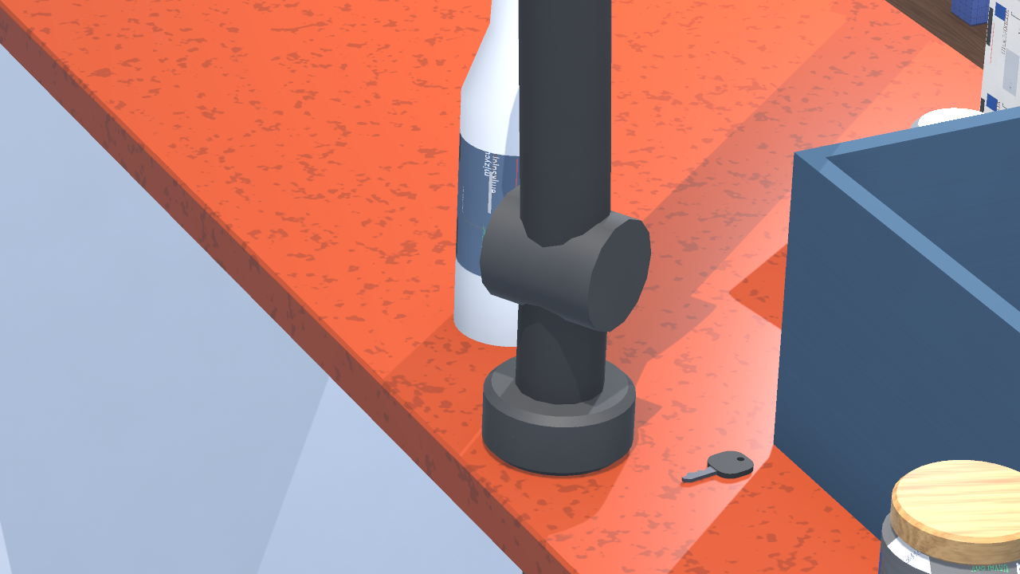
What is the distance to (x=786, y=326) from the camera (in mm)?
2324

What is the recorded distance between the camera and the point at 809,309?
90.49 inches

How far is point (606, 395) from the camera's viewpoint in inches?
91.68

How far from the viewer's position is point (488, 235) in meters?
2.293

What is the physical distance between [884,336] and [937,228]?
0.118 m

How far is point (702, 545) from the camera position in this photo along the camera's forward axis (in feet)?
7.440

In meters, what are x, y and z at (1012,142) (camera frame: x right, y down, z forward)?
(0.259, -0.075, 2.331)

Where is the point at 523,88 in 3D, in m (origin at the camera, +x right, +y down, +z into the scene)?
(0.007, -0.098, 2.243)

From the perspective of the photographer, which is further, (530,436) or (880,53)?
(880,53)

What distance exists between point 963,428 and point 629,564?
18.6 cm

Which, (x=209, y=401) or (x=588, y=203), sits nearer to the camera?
(x=588, y=203)

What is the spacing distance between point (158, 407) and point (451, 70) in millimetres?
639

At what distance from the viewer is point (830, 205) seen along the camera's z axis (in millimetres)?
2258

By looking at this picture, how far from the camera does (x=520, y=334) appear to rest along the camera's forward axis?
2317mm

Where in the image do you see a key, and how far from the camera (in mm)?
(723,466), 2332 mm

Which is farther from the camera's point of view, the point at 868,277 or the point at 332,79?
the point at 332,79

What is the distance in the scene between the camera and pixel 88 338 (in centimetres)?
325.3

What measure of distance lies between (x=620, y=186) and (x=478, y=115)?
0.248 m
